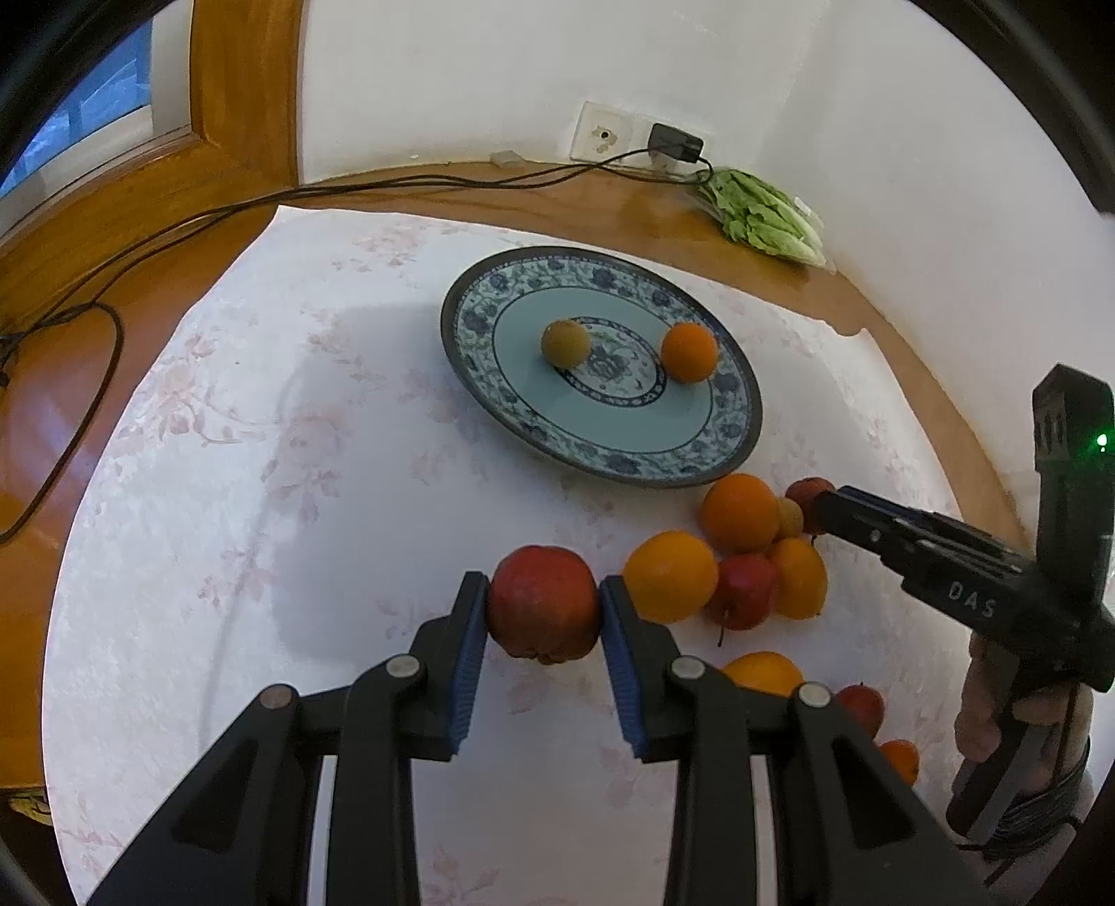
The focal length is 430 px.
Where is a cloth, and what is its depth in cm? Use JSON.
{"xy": [230, 529], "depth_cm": 13.1}
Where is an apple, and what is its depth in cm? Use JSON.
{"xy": [542, 602], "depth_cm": 10.4}
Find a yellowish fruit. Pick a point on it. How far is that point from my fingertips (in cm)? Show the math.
Where the fingertips would meet: pixel (539, 588), depth ~ 13.1 cm
Yellowish fruit: pixel (566, 343), depth ~ 19.3 cm
Ahead = object depth - fingertip depth = 19.3 - 13.1 = 6.2 cm
Right of the fingertips ~ 1.2 cm
Down from the fingertips ~ -9.7 cm
Distance = sqrt(ahead**2 + right**2 + down**2) = sqrt(6.2**2 + 1.2**2 + (-9.7)**2) = 11.6 cm
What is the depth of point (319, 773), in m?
0.06
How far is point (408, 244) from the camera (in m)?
0.25
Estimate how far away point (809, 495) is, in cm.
18.3
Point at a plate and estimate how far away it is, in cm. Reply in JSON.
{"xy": [732, 446], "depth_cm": 19.7}
